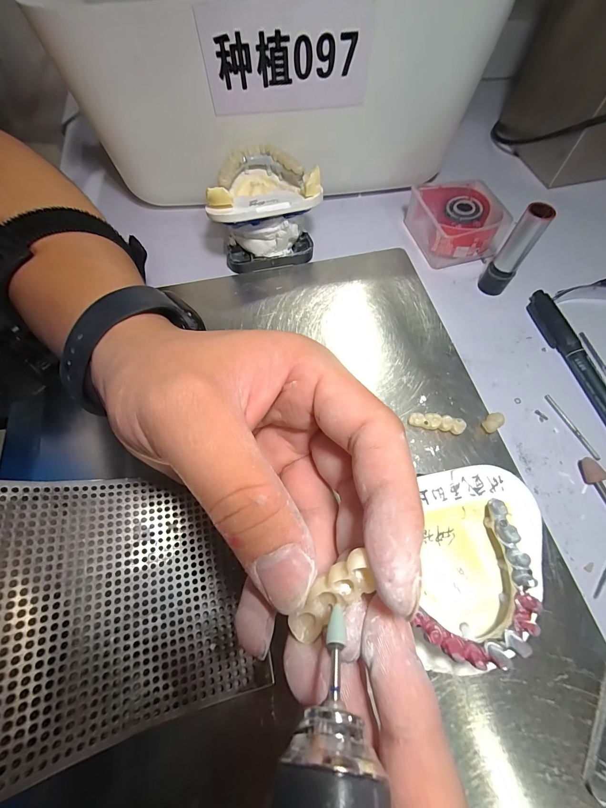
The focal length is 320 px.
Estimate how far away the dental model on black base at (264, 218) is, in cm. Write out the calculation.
Edge pixels: (264, 146), (264, 270)
Actual span parallel to the image plane ≈ 9.3 cm
Span in pixels = 270 - 146 = 124 px
Depth = focal length · actual span / span in pixels = 320 · 9.3 / 124 = 24.0 cm
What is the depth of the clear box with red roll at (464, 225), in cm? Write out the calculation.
Edge pixels: (404, 221), (512, 221)
Actual span parallel to the image plane ≈ 8.4 cm
Span in pixels = 512 - 404 = 108 px
Depth = focal length · actual span / span in pixels = 320 · 8.4 / 108 = 24.9 cm
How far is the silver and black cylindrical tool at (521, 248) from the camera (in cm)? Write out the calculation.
Edge pixels: (547, 203), (483, 294)
Actual span parallel to the image plane ≈ 7.3 cm
Span in pixels = √((547 - 483)² + (294 - 203)²) = 111 px
Depth = focal length · actual span / span in pixels = 320 · 7.3 / 111 = 21.0 cm
